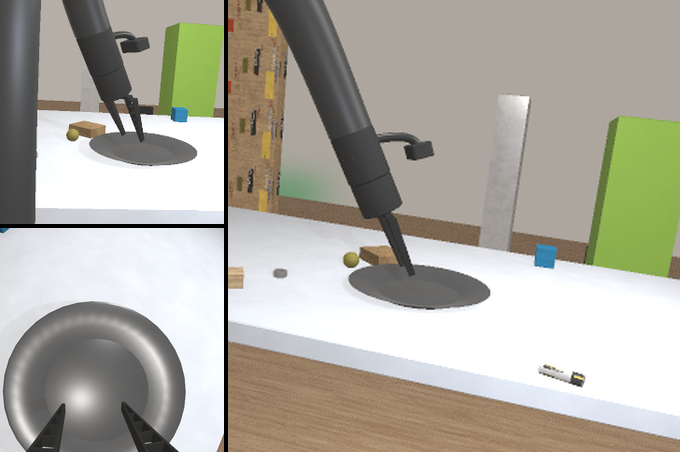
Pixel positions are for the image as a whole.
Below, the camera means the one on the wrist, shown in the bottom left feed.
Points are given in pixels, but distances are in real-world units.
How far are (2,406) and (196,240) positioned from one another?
569 millimetres

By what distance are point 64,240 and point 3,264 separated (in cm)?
12.9

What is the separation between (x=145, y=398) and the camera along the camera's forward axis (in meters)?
0.212

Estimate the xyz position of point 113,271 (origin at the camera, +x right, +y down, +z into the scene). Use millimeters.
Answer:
(4, -116, 280)

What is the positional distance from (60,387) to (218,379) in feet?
0.813

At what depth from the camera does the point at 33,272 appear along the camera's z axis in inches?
9.91

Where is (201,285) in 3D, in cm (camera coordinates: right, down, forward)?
(18.8, -10.9, 31.6)

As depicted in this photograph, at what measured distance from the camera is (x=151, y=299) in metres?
0.274

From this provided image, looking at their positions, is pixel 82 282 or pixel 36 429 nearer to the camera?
pixel 36 429

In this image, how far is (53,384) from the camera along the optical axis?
0.642 feet

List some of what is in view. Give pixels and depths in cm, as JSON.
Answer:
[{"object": "plate", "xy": [93, 377], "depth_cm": 20.9}]

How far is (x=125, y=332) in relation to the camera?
0.232 m

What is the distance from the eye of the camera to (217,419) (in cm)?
22.5

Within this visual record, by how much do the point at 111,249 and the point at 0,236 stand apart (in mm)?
247

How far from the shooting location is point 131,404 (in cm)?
20.6

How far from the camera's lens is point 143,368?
8.88 inches
